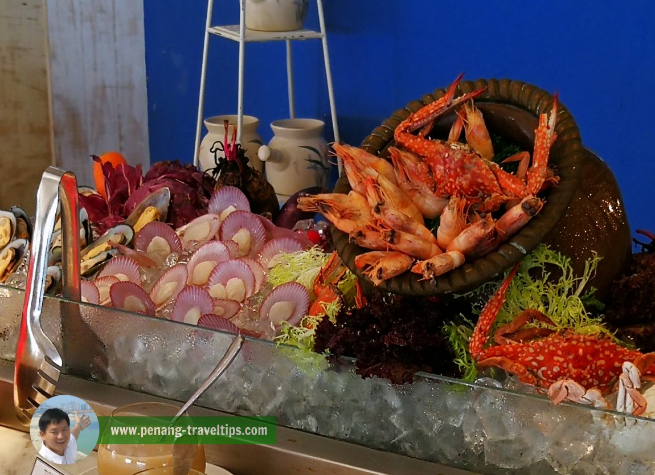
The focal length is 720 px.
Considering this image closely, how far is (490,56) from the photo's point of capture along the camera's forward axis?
2.68m

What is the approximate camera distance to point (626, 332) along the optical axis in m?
1.04

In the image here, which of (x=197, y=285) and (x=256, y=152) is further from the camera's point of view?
(x=256, y=152)

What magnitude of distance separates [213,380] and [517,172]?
516 millimetres

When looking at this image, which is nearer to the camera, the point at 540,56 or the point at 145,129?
the point at 540,56

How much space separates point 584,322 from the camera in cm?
104

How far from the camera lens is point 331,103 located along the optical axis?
2.86m

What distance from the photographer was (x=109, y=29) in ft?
11.5

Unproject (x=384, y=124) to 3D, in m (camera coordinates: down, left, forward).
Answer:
(-0.18, -0.09, 1.17)

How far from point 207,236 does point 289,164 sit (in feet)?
3.68

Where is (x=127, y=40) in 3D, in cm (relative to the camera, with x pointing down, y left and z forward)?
(-97, 99, 354)

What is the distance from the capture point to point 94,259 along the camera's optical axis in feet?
4.34

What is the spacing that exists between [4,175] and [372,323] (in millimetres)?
2782

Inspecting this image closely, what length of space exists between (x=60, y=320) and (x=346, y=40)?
85.8 inches

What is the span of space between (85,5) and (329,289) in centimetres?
282

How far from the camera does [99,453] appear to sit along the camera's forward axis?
874mm

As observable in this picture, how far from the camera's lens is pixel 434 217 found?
1.07 metres

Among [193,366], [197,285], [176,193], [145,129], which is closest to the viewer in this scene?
[193,366]

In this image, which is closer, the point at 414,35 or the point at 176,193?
the point at 176,193

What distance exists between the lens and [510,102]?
1.09 metres

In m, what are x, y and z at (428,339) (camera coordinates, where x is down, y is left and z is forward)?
(0.13, -0.13, 0.93)

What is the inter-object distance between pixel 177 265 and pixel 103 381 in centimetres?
24

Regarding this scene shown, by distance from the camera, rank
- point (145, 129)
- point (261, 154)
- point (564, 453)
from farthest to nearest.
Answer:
point (145, 129) > point (261, 154) > point (564, 453)
